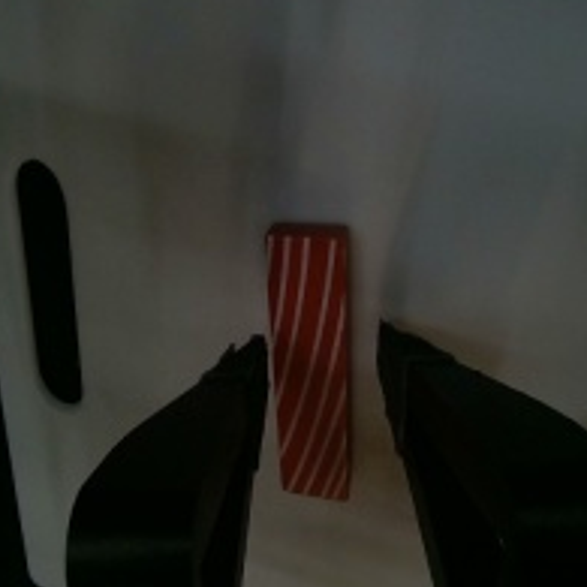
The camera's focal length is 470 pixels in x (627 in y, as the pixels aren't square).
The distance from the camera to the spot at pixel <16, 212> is 0.175 m.
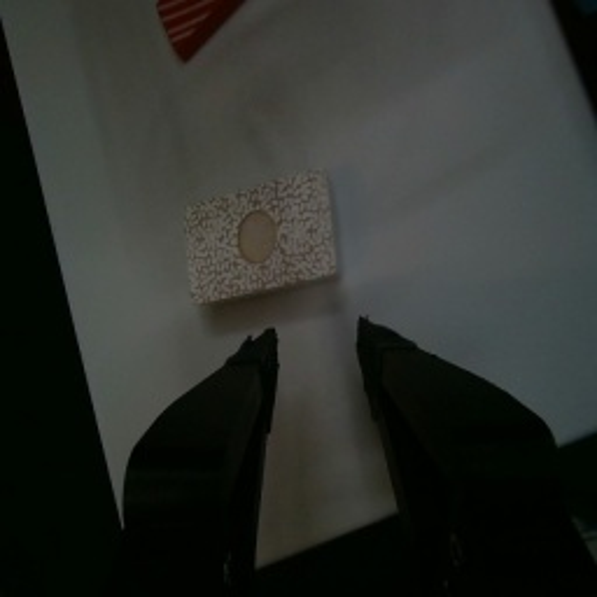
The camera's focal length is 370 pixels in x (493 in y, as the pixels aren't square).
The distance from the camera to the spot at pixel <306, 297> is 0.167 m.
